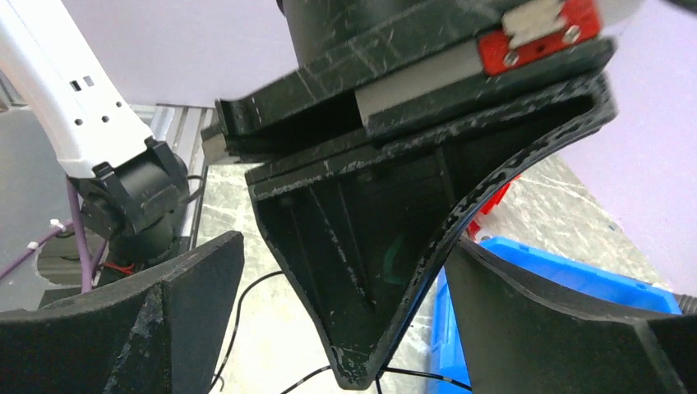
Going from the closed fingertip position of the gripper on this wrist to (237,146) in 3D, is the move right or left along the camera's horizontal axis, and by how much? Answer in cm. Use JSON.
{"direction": "left", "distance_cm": 2.6}

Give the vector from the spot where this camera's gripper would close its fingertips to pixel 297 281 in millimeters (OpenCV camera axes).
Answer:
(-14, 10, -29)

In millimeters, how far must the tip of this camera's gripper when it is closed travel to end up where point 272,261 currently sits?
318

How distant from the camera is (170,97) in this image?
60.1cm

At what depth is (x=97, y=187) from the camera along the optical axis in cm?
29.6

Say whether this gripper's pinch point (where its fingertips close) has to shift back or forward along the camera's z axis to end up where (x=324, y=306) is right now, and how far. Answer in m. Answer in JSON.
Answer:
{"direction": "back", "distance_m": 0.024}

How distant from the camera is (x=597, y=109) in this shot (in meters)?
0.070

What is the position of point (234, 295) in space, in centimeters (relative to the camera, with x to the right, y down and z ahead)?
(-4.7, 3.9, 13.8)

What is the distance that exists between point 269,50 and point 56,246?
39.1 cm

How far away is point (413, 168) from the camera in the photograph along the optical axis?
10.1cm

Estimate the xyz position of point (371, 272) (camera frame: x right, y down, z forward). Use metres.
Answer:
(0.005, 0.025, 0.115)

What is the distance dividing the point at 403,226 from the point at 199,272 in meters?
0.063

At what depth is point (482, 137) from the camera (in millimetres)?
87

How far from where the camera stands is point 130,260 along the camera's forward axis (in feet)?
1.259

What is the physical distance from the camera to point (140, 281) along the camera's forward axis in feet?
0.301

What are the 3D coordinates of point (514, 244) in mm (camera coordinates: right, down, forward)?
(177, 54, 393)

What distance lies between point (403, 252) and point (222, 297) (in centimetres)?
6.6

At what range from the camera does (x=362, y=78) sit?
0.263 ft

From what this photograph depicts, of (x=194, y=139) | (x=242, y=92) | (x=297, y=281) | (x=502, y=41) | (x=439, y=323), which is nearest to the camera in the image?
(x=502, y=41)

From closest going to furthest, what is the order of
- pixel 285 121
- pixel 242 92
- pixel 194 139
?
pixel 285 121 → pixel 194 139 → pixel 242 92

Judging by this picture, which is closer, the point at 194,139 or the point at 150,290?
the point at 150,290

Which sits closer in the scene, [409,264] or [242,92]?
[409,264]

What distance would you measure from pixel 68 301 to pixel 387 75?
0.285 ft

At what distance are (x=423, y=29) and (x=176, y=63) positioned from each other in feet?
1.961

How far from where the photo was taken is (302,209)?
11.8 centimetres

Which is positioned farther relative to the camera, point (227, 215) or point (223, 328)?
point (227, 215)

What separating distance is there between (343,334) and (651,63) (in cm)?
75.5
